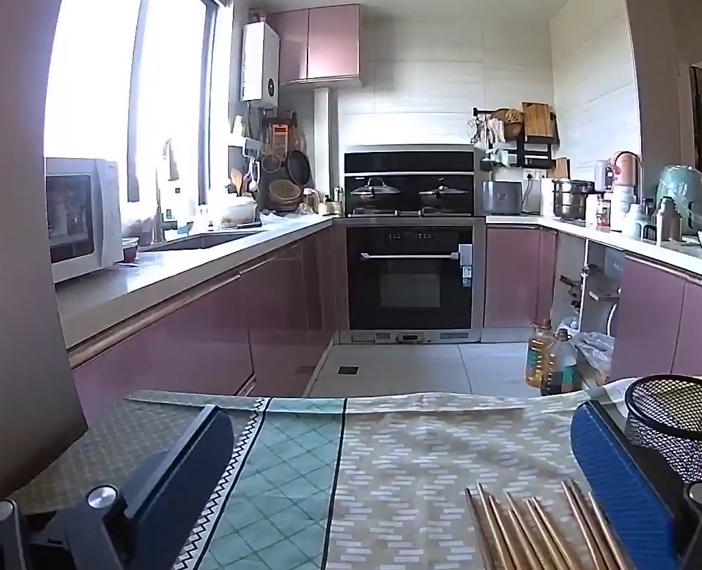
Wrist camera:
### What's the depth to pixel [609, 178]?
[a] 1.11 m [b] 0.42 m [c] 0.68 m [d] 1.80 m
d

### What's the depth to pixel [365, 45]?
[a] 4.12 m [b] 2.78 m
b

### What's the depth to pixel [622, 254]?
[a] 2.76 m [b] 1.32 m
b

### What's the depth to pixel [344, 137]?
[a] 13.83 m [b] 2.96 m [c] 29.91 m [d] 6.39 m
b

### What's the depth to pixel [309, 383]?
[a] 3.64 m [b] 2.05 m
b

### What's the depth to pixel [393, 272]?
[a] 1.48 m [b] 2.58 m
b

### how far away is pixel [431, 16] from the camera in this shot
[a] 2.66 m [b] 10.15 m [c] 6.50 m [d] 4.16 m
a

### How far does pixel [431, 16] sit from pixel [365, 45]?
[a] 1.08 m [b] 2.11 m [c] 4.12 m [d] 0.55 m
d

